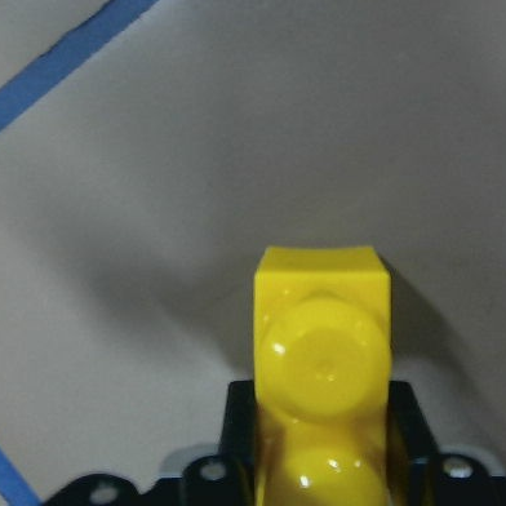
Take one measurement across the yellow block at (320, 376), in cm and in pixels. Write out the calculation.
Real size: about 3.0 cm
Opposite edges: (256, 376), (389, 376)
Size in the image = 389 - 256 = 133 px
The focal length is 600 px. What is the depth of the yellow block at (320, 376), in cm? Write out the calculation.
Distance = focal length * real size / size in the image = 600 * 3.0 / 133 = 13.5 cm
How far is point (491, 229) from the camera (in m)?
0.172
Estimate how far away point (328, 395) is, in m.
0.129
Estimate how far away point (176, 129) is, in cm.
17.5
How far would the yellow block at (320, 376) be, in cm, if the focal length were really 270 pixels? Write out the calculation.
Distance = focal length * real size / size in the image = 270 * 3.0 / 133 = 6.1 cm
